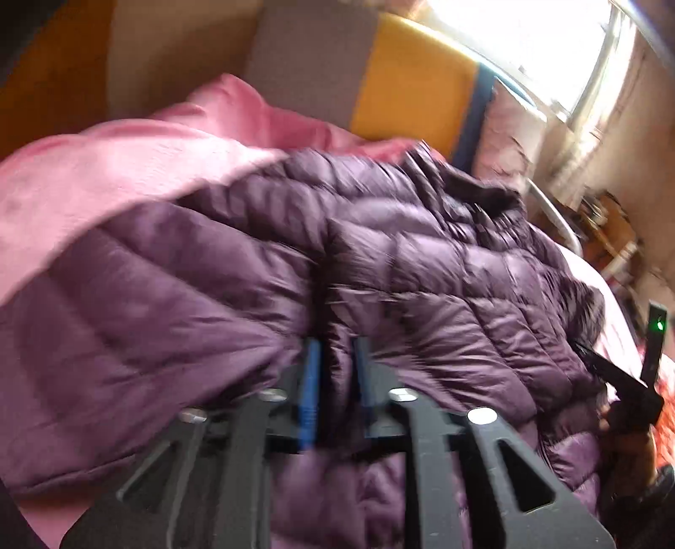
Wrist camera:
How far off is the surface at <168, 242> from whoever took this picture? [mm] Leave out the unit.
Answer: 125
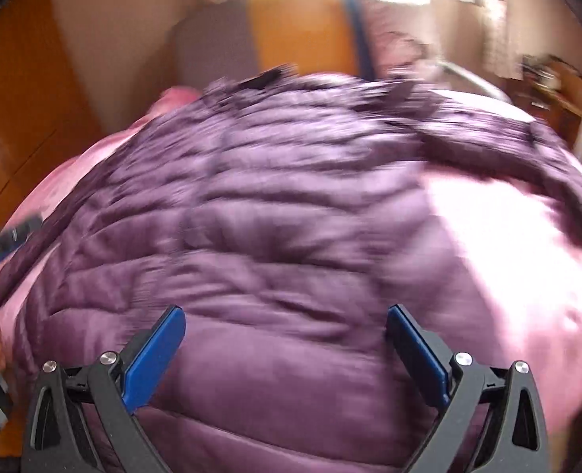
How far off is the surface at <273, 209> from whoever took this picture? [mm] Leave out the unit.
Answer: 157
